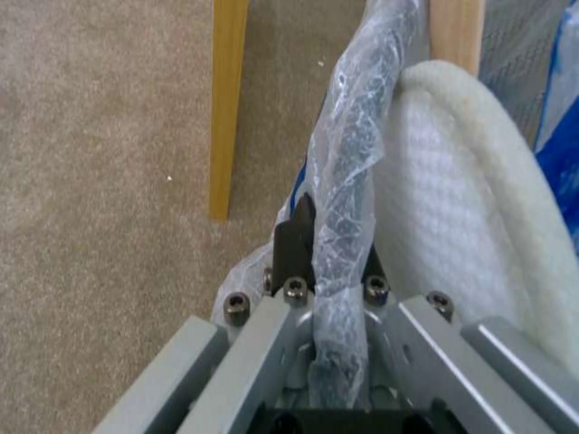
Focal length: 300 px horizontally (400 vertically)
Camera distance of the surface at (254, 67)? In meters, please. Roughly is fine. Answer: 0.53
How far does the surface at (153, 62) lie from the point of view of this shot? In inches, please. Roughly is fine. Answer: 19
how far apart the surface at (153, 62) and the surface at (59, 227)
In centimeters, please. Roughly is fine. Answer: 25
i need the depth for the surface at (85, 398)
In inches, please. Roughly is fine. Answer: 11
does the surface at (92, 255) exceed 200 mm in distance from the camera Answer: Yep.
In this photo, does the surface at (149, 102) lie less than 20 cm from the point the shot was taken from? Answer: Nope.
